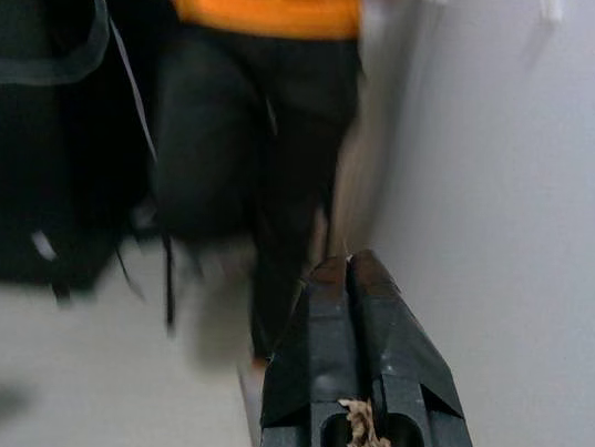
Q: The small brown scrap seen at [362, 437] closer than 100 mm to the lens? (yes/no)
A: Yes.
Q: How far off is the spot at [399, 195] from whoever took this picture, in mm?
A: 1035 mm.
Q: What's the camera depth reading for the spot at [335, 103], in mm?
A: 773 mm.
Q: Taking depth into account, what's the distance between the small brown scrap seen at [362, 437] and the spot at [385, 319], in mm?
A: 19 mm.
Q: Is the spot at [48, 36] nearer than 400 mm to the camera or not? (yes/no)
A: No.
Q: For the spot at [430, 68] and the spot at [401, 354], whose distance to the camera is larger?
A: The spot at [430, 68].
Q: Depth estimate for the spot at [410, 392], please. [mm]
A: 64 mm.
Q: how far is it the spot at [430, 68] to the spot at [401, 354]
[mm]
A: 934 mm.
